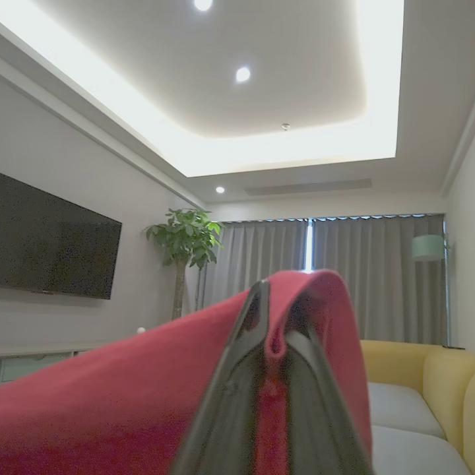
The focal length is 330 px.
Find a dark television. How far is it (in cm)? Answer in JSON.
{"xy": [33, 243], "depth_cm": 225.1}
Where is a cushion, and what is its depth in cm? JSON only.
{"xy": [400, 411], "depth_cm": 172.6}
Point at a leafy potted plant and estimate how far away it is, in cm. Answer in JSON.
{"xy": [186, 236], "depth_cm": 348.4}
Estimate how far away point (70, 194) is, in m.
2.60
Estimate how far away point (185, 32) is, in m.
1.98
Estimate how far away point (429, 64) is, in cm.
191.1
